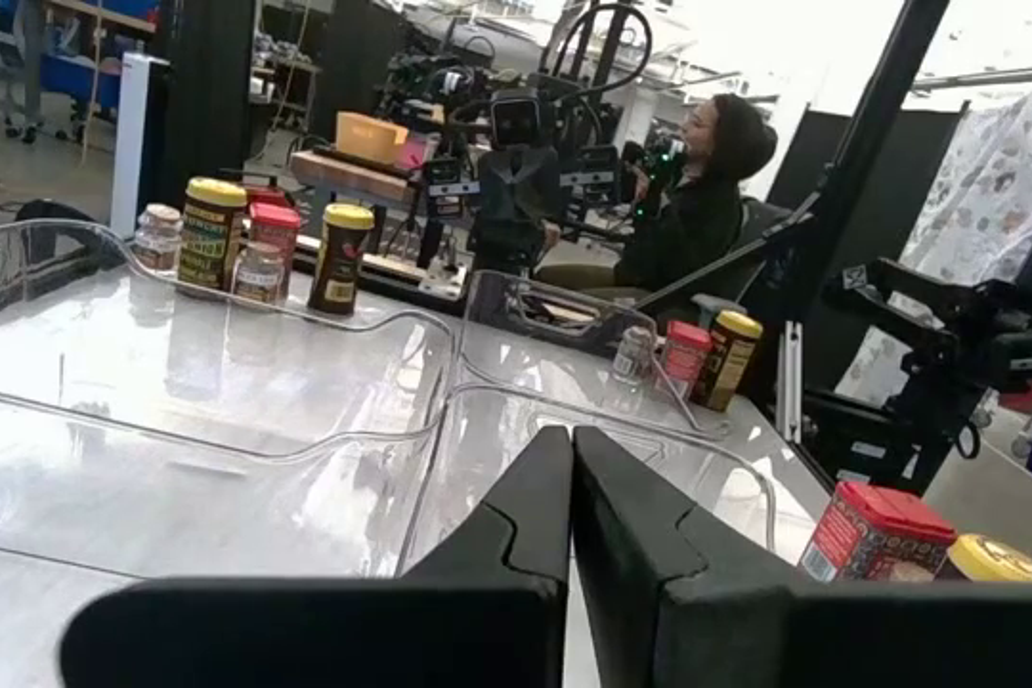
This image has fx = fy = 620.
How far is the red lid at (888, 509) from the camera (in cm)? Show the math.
Physical size ≈ 7.0 cm
Opposite edges: (840, 498), (950, 525)
Size in pixels = √((950 − 840)² + (525 − 498)²) = 113 px
Depth = focal length × physical size ÷ size in pixels = 620 × 7.0 ÷ 113 = 38.4 cm
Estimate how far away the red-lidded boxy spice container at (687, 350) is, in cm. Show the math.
Physical size ≈ 6.7 cm
Opposite edges: (673, 384), (693, 326)
Size in pixels = √((693 − 673)² + (384 − 326)²) = 61 px
Depth = focal length × physical size ÷ size in pixels = 620 × 6.7 ÷ 61 = 68.1 cm
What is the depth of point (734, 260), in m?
0.786
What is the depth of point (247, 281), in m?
0.605
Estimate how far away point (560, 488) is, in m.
0.079
